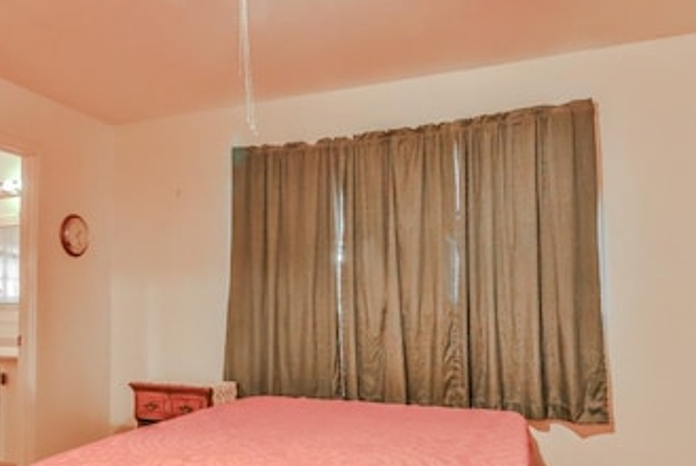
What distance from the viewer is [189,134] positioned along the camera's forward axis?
4452mm

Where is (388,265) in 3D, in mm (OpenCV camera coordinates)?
(206, 198, 3769)

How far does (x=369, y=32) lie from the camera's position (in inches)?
130

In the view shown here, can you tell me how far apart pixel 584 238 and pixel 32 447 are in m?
3.33

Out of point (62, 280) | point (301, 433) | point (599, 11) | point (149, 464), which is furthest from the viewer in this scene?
point (62, 280)

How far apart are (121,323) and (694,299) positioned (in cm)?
341

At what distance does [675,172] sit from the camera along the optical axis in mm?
3568

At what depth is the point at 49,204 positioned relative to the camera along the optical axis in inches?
153

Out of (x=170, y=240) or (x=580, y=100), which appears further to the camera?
(x=170, y=240)

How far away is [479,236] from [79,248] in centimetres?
255

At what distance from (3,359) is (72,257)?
824 mm

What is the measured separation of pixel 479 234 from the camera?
12.0 feet

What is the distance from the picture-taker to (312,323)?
3.86 m

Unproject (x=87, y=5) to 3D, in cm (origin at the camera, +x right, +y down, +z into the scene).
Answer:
(-116, -101, 276)

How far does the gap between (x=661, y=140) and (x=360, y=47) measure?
1554 millimetres

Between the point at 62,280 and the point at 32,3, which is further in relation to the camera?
the point at 62,280

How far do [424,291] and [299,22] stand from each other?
1578mm

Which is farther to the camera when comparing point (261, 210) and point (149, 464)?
point (261, 210)

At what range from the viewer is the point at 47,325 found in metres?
3.76

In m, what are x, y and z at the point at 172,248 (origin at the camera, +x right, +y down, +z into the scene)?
(-1.25, 0.11, 4.40)

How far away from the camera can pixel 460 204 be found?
374 cm

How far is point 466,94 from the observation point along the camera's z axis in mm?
3909

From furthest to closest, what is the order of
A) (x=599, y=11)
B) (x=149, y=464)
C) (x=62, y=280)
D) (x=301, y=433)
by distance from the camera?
(x=62, y=280)
(x=599, y=11)
(x=301, y=433)
(x=149, y=464)
